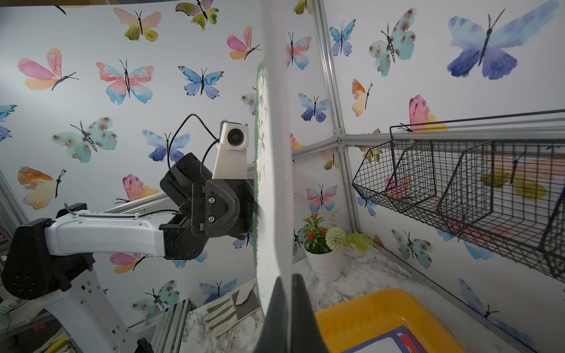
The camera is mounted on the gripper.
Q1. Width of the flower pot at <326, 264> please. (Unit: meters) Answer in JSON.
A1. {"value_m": 0.101}

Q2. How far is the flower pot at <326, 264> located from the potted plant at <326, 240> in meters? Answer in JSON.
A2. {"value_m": 0.073}

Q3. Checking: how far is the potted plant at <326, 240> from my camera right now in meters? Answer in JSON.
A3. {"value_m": 0.596}

